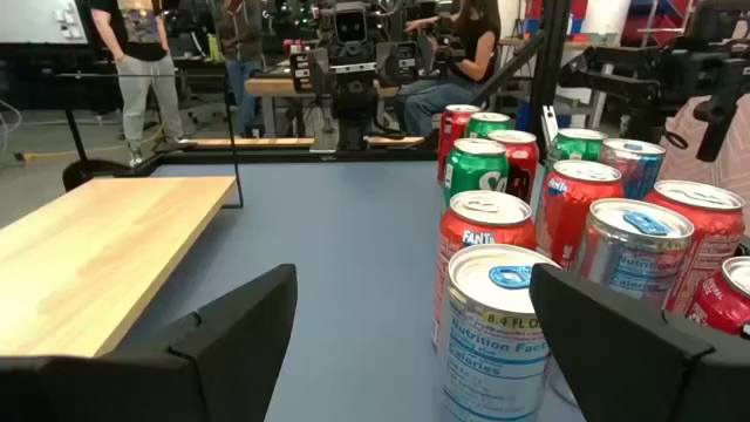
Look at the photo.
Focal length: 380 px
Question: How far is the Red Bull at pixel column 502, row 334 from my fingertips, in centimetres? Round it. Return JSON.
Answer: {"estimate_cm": 7}

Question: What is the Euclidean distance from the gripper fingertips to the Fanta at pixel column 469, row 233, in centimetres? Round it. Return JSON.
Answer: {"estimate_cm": 15}

